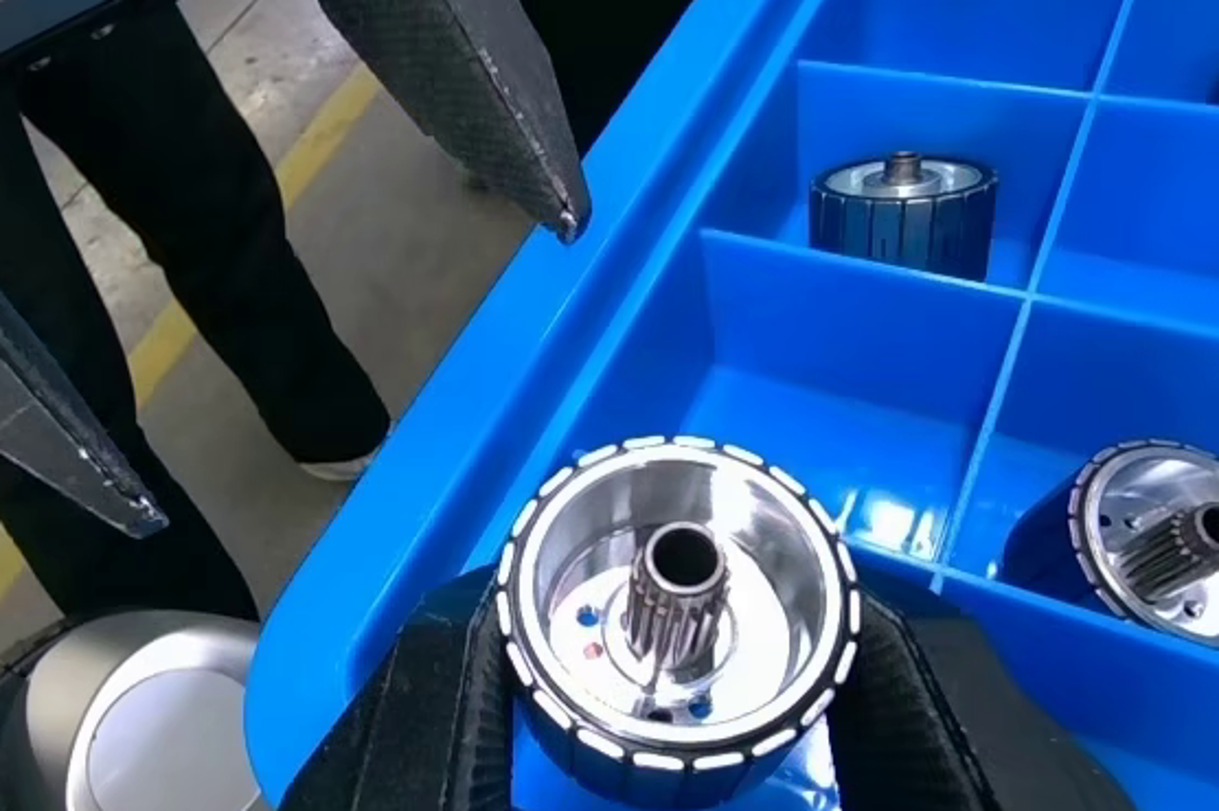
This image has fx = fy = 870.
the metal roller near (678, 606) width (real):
1.3 in
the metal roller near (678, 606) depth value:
3.2 in
